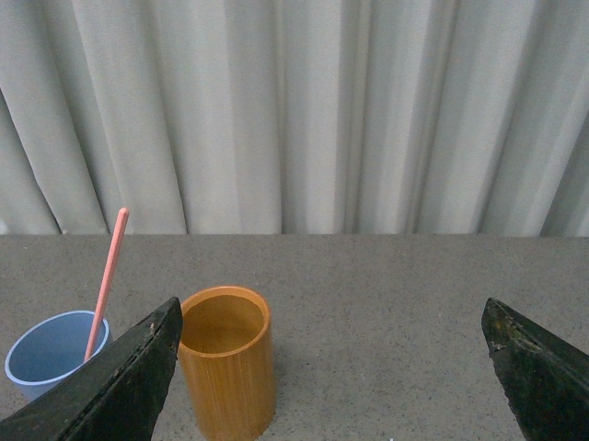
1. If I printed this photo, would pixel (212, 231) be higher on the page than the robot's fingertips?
Yes.
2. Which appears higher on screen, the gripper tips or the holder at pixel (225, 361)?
In the picture, the gripper tips appear higher than the holder at pixel (225, 361).
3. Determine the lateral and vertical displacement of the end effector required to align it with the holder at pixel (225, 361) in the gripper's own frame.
In the gripper's frame, pointing the fingers straight at the holder at pixel (225, 361) calls for a shift of 6.1 centimetres to the left and 16.1 centimetres down.
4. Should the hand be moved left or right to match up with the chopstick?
My answer: left.
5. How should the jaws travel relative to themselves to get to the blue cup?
I'd say 24.0 centimetres to the left, 20.5 centimetres down and 16.2 centimetres forward.
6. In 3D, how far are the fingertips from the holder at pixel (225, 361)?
Something like 20.7 centimetres.
